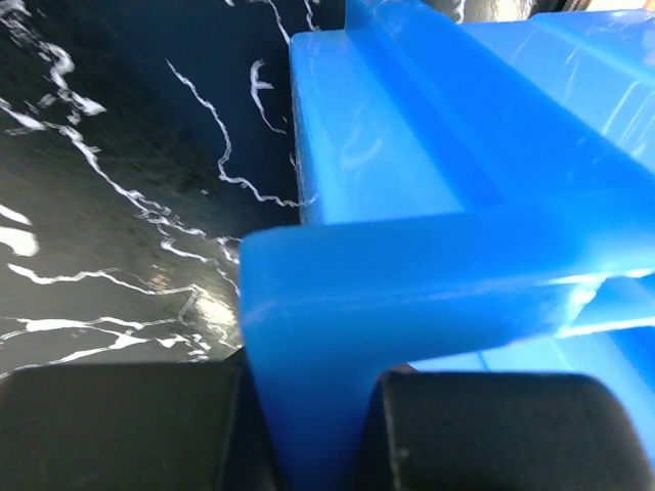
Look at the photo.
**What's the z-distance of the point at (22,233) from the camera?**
0.112 m.

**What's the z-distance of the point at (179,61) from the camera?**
0.106 m.

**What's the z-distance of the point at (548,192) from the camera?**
0.057 m.

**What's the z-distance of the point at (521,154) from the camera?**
0.064 m.

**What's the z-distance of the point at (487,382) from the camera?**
0.043 m.

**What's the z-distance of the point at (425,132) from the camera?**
0.076 m.

